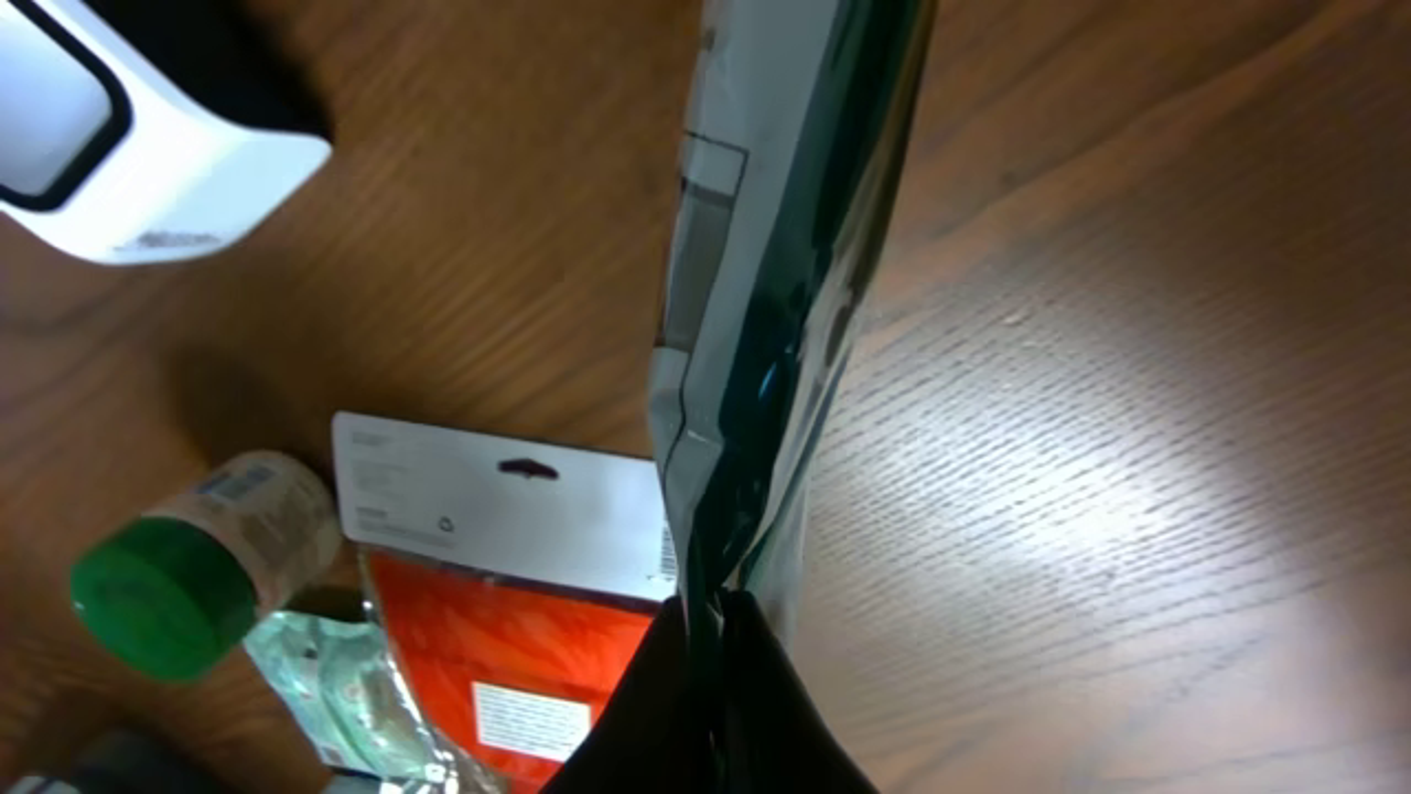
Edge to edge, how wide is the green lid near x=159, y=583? 0.062 m
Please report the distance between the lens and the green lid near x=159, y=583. 0.274 m
